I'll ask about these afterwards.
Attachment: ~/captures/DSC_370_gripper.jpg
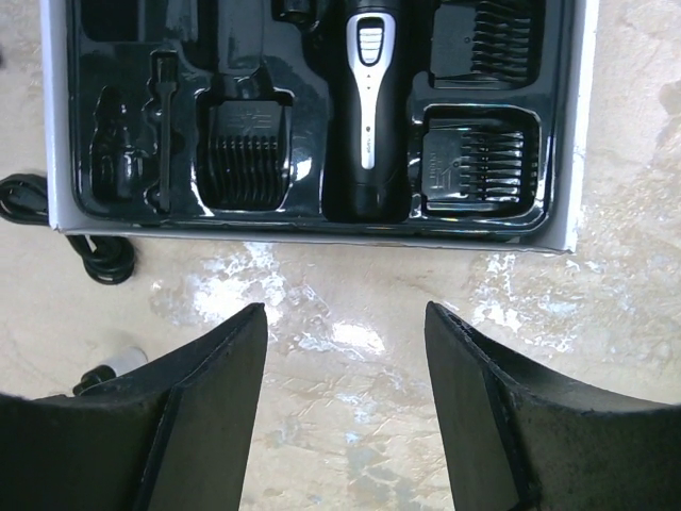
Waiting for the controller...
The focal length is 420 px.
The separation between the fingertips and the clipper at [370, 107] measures 11.6 centimeters.
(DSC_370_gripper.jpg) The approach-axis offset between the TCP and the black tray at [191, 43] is 14.7 centimeters.
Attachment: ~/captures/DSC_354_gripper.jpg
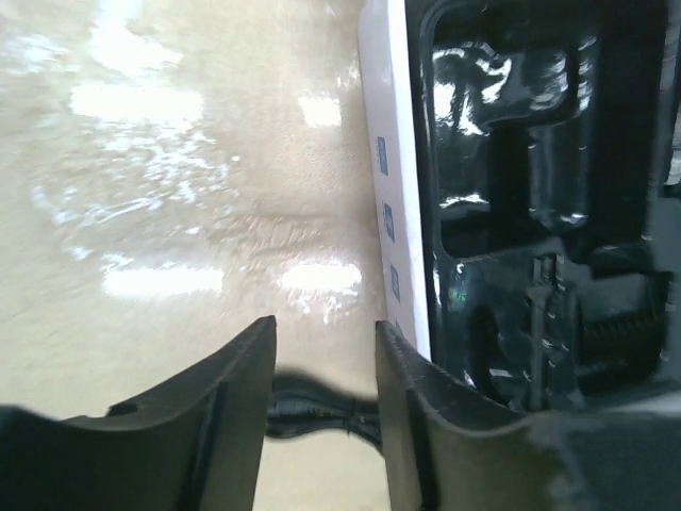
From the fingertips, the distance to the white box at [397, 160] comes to 6.7 centimeters.
